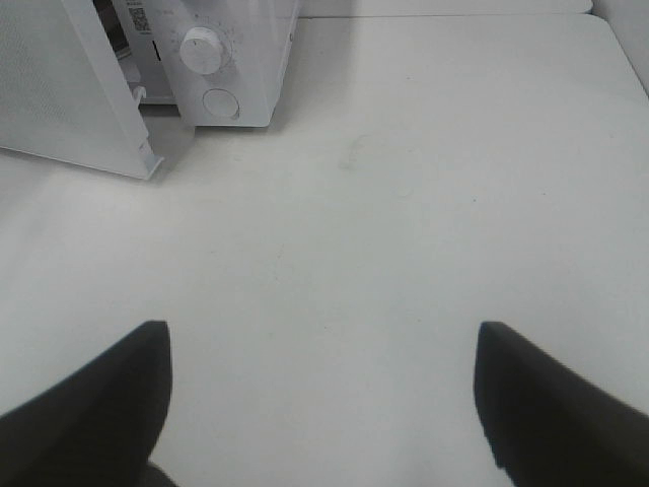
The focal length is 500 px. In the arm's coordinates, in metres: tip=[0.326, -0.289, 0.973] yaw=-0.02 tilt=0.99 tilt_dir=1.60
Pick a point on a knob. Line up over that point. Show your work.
Knob: at (201, 48)
Spot straight below the gripper: below the image
Gap right in the image: about -0.112 m
Gap up in the image: about 0.337 m
Image right, in the arm's axes = (cos(yaw), sin(yaw)) = (cos(-0.02), sin(-0.02)) = (1.000, -0.020)
Image up, in the arm's axes = (-sin(yaw), cos(yaw)) = (0.020, 1.000)
Move = gap right * image right + gap up * image up = -0.112 * (1.000, -0.020) + 0.337 * (0.020, 1.000) = (-0.105, 0.339) m
Goal = tip + move = (0.326, -0.289) + (-0.105, 0.339) = (0.221, 0.050) m
Distance to move = sqrt((-0.105)^2 + 0.339^2) = 0.355 m
Already lined up (within 0.02 m)? 0.355 >= 0.02, so no
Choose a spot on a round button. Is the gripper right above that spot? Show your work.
Round button: at (219, 101)
Spot straight below the gripper: below the image
Gap right in the image: about -0.113 m
Gap up in the image: about 0.350 m
Image right, in the arm's axes = (cos(yaw), sin(yaw)) = (cos(-0.02), sin(-0.02)) = (1.000, -0.020)
Image up, in the arm's axes = (-sin(yaw), cos(yaw)) = (0.020, 1.000)
Move = gap right * image right + gap up * image up = -0.113 * (1.000, -0.020) + 0.350 * (0.020, 1.000) = (-0.106, 0.352) m
Goal = tip + move = (0.326, -0.289) + (-0.106, 0.352) = (0.220, 0.063) m
Distance to move = sqrt((-0.106)^2 + 0.352^2) = 0.368 m
Lined up (within 0.02 m)? 0.368 >= 0.02, so no
